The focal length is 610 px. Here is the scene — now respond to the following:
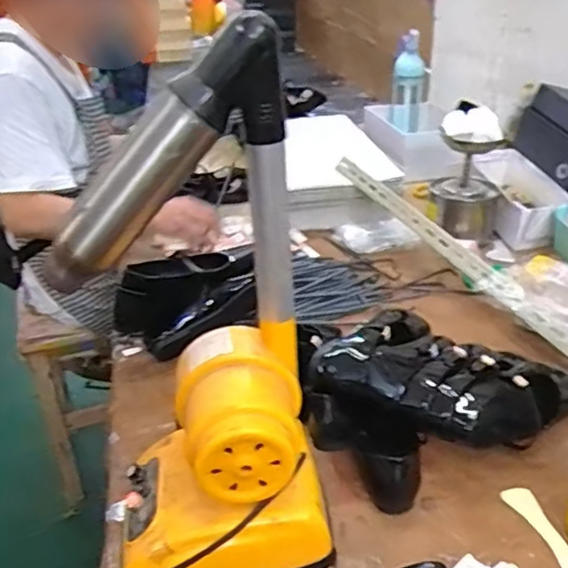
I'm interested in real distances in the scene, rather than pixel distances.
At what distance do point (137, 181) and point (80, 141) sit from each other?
33.42 inches

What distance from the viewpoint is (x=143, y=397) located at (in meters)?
0.895

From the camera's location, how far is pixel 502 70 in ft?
4.731

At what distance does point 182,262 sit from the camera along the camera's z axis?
3.259ft

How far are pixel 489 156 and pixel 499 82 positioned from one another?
196 mm

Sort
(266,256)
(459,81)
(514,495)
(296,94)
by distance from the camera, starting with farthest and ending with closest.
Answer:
(296,94) → (459,81) → (514,495) → (266,256)

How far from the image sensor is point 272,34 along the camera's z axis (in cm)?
48.4

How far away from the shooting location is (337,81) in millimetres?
2819

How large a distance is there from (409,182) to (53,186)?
77.9cm

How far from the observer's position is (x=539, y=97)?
130.6 cm

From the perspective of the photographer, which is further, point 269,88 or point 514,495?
point 514,495

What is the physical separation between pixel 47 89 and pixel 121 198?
78.7cm

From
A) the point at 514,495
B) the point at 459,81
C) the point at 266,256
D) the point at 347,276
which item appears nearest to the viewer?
the point at 266,256

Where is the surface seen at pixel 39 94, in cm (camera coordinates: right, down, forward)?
(-45.6, -35.3, 118.3)

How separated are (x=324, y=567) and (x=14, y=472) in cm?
154.3

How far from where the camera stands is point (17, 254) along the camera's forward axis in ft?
4.510

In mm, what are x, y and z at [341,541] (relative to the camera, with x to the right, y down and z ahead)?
(63, 281, 643)

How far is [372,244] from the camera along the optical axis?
4.072ft

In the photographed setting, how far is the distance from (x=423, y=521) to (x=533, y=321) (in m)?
0.372

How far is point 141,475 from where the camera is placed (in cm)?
66.2

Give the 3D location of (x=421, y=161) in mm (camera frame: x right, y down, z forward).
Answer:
(335, -295, 1471)

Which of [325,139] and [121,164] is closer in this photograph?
[121,164]
